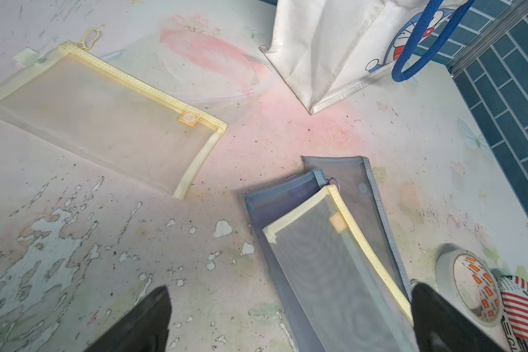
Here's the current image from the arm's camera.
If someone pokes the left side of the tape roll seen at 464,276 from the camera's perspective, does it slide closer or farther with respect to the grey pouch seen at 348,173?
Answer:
farther
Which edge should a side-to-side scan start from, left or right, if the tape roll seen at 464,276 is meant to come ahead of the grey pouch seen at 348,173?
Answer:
right
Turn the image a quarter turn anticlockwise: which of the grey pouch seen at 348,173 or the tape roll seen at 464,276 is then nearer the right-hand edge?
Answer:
the tape roll
